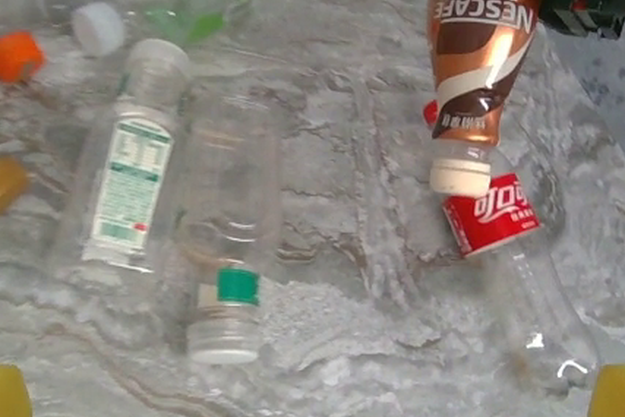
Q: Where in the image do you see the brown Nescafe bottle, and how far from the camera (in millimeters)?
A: (480, 63), 301mm
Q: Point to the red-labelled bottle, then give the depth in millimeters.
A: (489, 220), 420mm
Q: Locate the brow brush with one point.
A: not in frame
